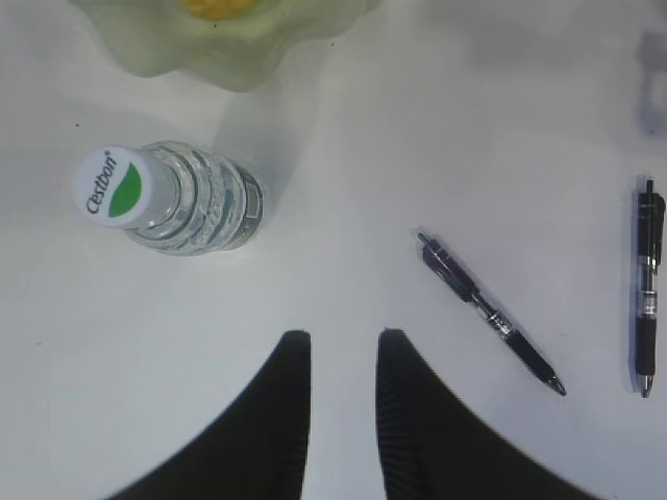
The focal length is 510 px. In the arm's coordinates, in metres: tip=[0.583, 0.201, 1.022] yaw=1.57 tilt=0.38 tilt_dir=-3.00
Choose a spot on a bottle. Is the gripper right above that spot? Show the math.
Bottle: pixel (199, 203)
Spot straight below the gripper: (357, 278)
Error right in the image ≈ -0.070 m
Error up in the image ≈ 0.045 m
Image right, in the arm's axes = (cos(yaw), sin(yaw)) = (cos(1.57), sin(1.57)) = (0.001, 1.000)
Image up, in the arm's axes = (-sin(yaw), cos(yaw)) = (-1.000, 0.001)
Move = error right × image right + error up × image up = -0.070 × (0.001, 1.000) + 0.045 × (-1.000, 0.001) = (-0.045, -0.070) m
New position = tip + move = (0.583, 0.201) + (-0.045, -0.070) = (0.538, 0.131) m
Length of the move = √((-0.045)² + (-0.070)²) = 0.083 m
Lined up (within 0.02 m)? 0.083 ≥ 0.02, so no
